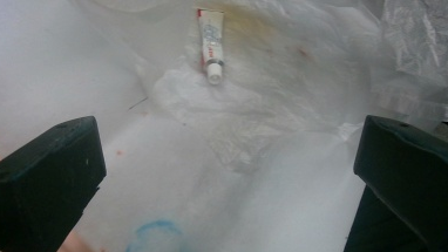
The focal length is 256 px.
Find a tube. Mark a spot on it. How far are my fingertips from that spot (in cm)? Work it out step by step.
Where the fingertips would meet: pixel (228, 130), depth: about 10.8 cm
Tube: pixel (212, 45), depth: about 27.0 cm
Forward = object depth - fingertip depth = 27.0 - 10.8 = 16.2 cm
Right of the fingertips: about -1.1 cm
Down from the fingertips: about -9.7 cm
Total distance = sqrt(forward^2 + right^2 + down^2) = sqrt(16.2^2 + (-1.1)^2 + (-9.7)^2) = 18.9 cm
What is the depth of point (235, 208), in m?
0.19
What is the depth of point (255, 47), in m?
0.30
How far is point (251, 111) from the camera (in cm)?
24.7
